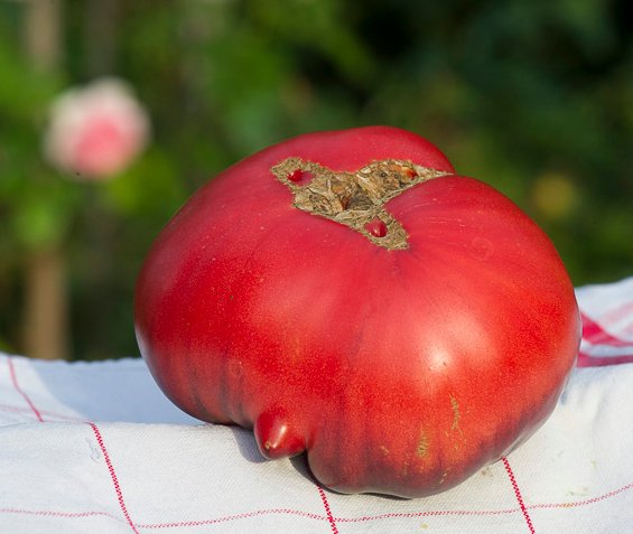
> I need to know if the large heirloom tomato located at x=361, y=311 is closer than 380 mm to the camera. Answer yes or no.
No
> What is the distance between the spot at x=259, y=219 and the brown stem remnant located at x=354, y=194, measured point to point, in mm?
30
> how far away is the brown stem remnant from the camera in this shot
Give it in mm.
503
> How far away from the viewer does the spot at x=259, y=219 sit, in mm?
492
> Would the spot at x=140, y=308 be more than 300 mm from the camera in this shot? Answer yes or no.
Yes
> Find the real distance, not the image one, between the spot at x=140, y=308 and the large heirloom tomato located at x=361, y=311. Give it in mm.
70
